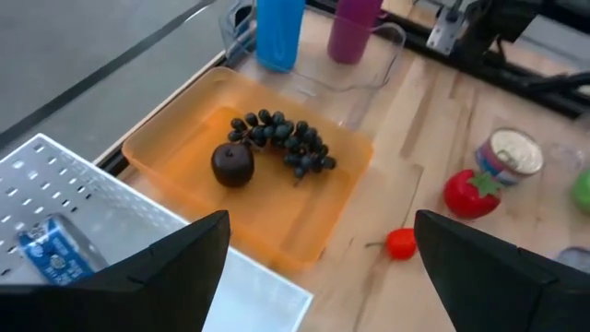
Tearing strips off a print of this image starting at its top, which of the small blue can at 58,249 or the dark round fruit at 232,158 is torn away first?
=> the dark round fruit
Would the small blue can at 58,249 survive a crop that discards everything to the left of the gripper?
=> no
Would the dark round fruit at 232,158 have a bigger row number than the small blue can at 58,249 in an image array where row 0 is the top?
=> no
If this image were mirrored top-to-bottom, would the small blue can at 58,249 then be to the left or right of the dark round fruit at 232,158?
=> left
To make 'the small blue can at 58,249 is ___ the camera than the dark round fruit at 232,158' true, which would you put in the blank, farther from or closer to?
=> closer to
